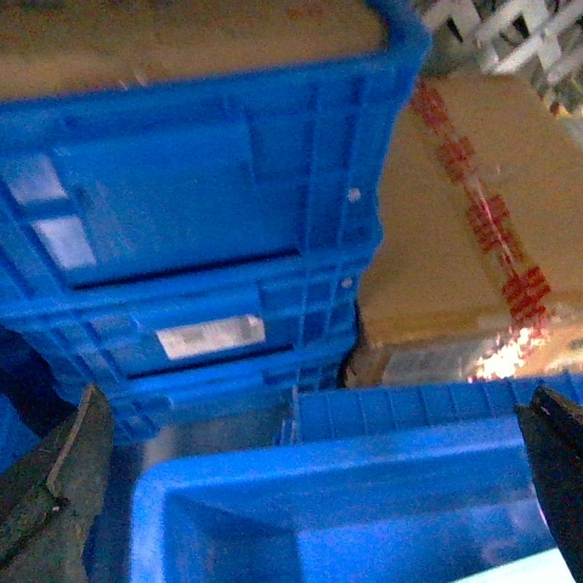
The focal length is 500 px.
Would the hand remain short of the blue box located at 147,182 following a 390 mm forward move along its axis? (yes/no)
No
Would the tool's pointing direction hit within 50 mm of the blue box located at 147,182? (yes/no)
No
